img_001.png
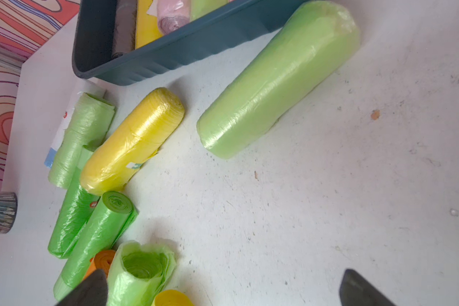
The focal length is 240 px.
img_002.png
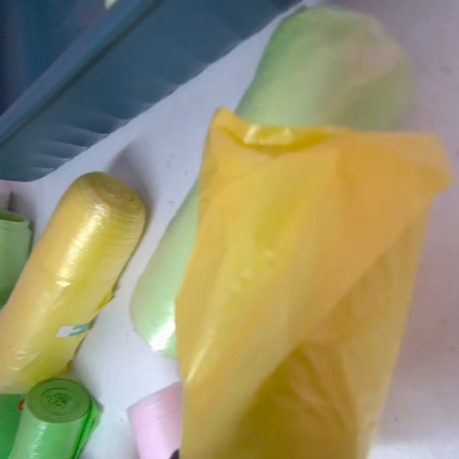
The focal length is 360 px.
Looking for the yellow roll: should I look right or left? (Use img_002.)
Left

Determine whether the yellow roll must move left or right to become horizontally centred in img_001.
Right

